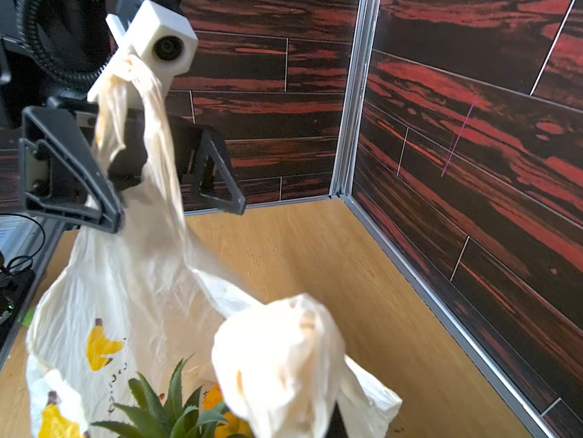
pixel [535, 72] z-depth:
37.0 cm
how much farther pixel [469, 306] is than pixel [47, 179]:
32.9 cm
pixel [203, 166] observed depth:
27.0 cm
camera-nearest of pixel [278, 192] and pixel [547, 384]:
pixel [547, 384]
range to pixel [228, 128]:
77.1 cm
